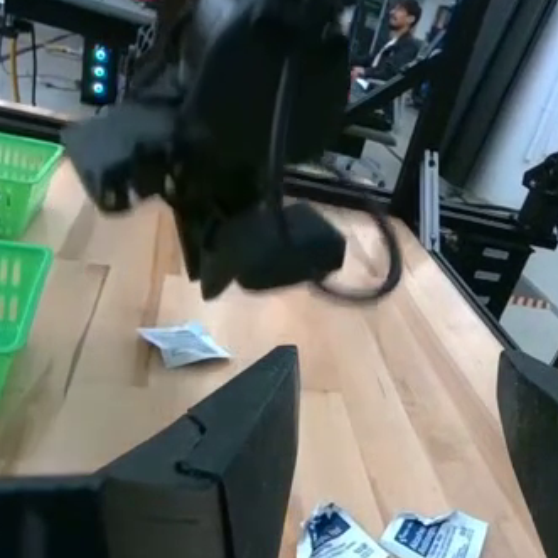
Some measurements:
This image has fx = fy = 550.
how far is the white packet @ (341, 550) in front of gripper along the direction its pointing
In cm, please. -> ~11.3 centimetres
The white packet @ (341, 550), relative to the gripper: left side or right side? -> Left
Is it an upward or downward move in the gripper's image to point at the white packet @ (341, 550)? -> Down
